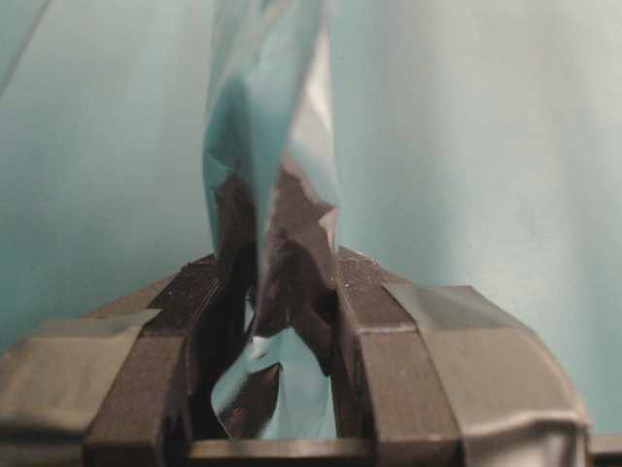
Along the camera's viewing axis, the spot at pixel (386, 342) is 3.4 inches out.
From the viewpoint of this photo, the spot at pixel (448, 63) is 8.5 inches away.
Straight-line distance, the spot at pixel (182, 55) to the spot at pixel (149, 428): 6.5 inches.
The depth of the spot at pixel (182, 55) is 8.4 inches.
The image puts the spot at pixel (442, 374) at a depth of 3.1 inches.
